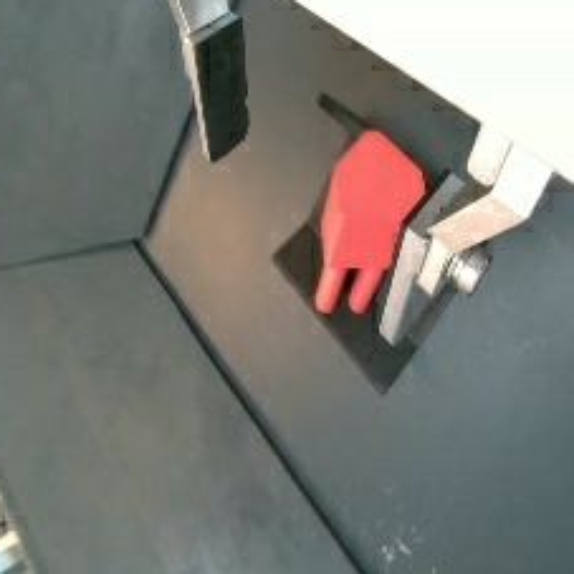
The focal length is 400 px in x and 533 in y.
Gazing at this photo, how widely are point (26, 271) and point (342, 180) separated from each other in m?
0.387

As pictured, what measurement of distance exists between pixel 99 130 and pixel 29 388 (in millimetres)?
205

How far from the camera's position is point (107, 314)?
1.371 feet

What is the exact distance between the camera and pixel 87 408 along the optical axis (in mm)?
381

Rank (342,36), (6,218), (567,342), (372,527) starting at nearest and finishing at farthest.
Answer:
(567,342) → (342,36) → (372,527) → (6,218)

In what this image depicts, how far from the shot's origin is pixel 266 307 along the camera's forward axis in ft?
1.223

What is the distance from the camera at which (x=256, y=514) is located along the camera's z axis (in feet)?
1.147

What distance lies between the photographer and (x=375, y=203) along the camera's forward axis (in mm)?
217

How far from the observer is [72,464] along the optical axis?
1.190 ft

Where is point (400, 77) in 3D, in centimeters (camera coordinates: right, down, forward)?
(8.5, -11.8, 29.6)

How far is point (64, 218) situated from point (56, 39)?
0.449 ft

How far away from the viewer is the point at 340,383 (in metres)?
0.341

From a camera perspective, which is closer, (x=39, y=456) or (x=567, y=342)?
(x=567, y=342)

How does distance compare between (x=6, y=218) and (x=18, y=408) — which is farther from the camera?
(x=6, y=218)

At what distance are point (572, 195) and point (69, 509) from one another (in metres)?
0.436

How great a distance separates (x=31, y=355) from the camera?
1.309 ft

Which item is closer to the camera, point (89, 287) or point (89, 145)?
point (89, 145)

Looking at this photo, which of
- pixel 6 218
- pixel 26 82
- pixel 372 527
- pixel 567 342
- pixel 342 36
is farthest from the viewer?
pixel 6 218

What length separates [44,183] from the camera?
15.95 inches

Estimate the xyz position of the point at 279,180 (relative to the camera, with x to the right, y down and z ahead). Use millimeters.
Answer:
(-7, -71, 355)

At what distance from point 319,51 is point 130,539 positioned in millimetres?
354

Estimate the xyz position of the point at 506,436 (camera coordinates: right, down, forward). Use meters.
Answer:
(0.157, 0.080, 0.280)

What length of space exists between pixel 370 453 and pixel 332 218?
0.579ft
